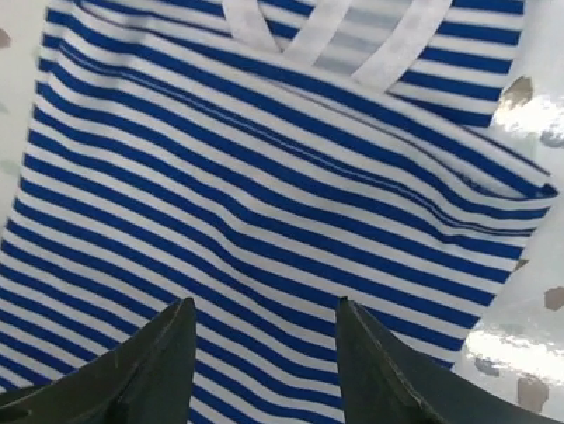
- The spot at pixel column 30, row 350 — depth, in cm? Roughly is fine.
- about 26 cm
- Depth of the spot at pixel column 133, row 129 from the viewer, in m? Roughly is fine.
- about 0.23 m
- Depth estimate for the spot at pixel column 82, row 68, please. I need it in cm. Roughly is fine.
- about 23 cm
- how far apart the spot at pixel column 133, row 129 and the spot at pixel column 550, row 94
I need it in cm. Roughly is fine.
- about 16 cm
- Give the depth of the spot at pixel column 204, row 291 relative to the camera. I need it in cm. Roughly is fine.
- about 24 cm
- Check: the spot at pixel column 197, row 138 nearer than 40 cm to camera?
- yes
